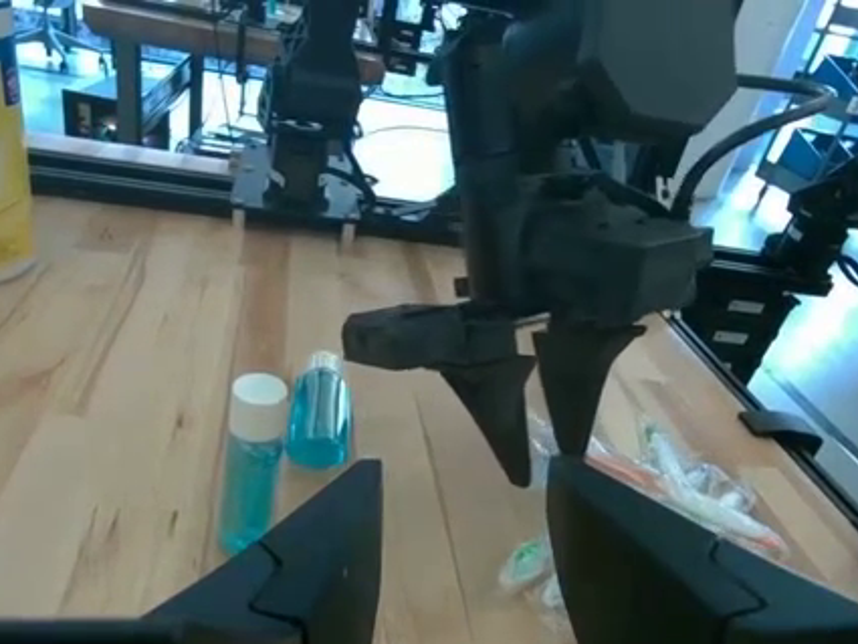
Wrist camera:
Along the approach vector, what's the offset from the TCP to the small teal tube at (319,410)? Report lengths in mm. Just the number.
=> 253
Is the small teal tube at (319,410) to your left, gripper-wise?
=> yes
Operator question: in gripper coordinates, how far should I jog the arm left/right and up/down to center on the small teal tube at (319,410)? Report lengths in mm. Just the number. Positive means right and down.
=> [-65, 97]
